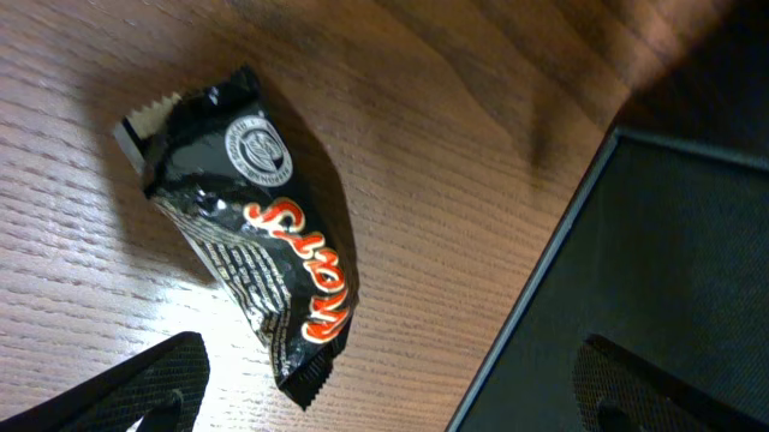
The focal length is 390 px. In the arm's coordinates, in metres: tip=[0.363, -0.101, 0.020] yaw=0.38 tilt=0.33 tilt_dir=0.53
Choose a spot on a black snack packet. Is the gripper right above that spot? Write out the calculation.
Black snack packet: at (201, 142)
Spot straight below the gripper: (354, 292)
Offset right in the picture ≈ -0.034 m
Offset up in the picture ≈ 0.051 m
Picture right, in the arm's axes = (cos(yaw), sin(yaw)) = (cos(0.38), sin(0.38)) = (0.929, 0.371)
Picture up, in the arm's axes = (-sin(yaw), cos(yaw)) = (-0.371, 0.929)
Move = offset right * picture right + offset up * picture up = -0.034 * (0.929, 0.371) + 0.051 * (-0.371, 0.929) = (-0.051, 0.035) m
New position = tip + move = (0.363, -0.101) + (-0.051, 0.035) = (0.312, -0.066) m
Length of the move = sqrt((-0.051)^2 + 0.035^2) = 0.062 m
Lined up (within 0.02 m)? 0.062 >= 0.02, so no
